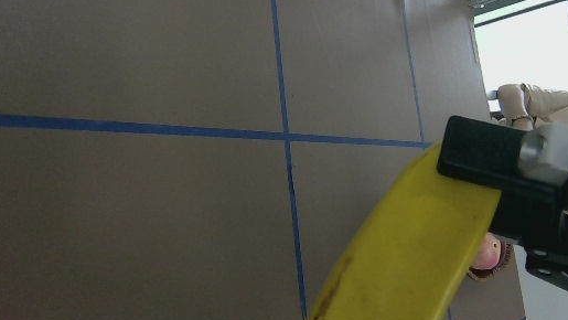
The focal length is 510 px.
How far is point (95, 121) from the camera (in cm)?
47.1
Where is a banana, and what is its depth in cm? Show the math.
Pixel: (376, 318)
Opposite edges: (348, 248), (450, 299)
Size in the image = sqrt((450 - 348)**2 + (299 - 248)**2) = 114 px
Real size ~ 3.7 cm
Distance = focal length * real size / size in the image = 510 * 3.7 / 114 = 16.6 cm
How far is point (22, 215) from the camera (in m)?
0.41
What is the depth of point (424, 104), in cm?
100.8
